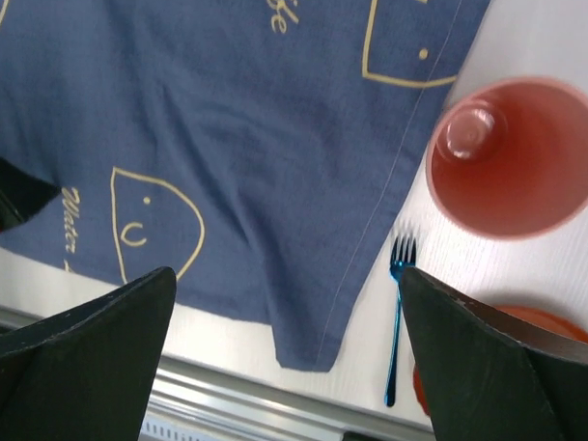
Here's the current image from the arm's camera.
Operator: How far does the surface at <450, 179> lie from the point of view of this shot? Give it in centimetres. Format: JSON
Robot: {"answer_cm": 28.4}
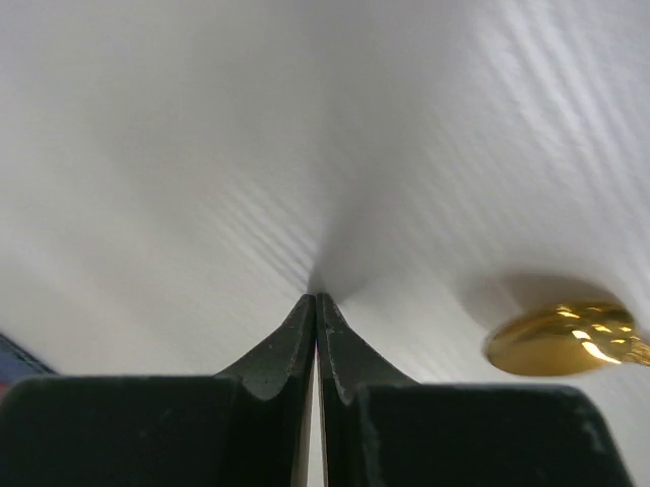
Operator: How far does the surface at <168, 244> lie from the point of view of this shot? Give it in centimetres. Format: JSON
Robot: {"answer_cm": 15.0}
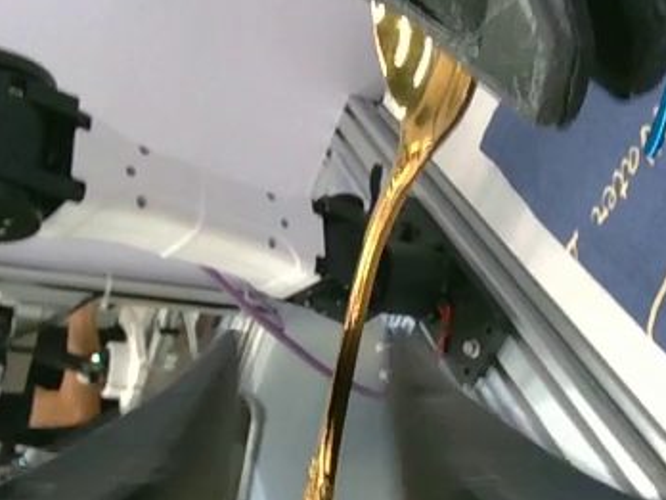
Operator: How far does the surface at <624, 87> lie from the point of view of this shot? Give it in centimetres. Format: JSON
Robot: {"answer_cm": 8.6}
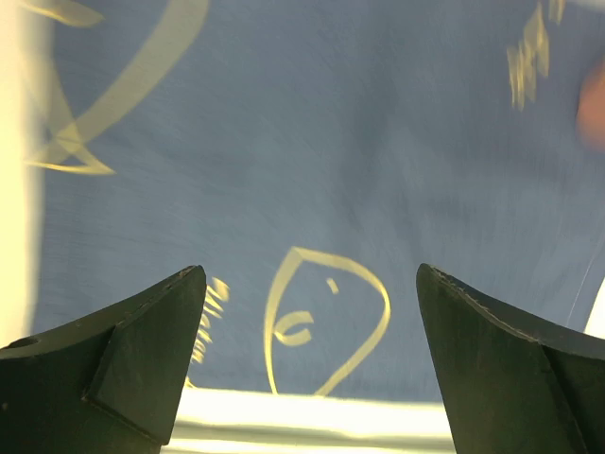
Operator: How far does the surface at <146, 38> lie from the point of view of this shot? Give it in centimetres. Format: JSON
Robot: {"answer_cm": 28.2}
